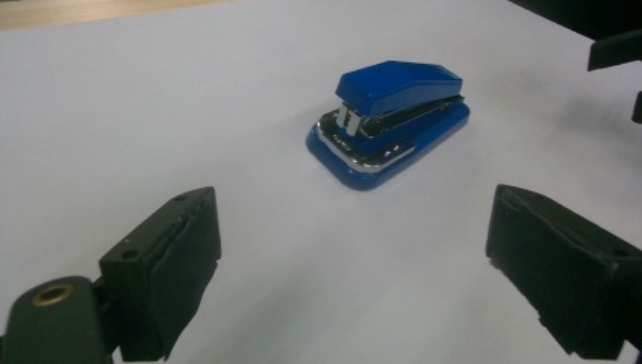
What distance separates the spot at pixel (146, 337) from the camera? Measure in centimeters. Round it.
6
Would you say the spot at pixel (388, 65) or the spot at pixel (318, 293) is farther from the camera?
spot at pixel (388, 65)
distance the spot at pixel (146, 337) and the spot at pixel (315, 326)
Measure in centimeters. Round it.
9
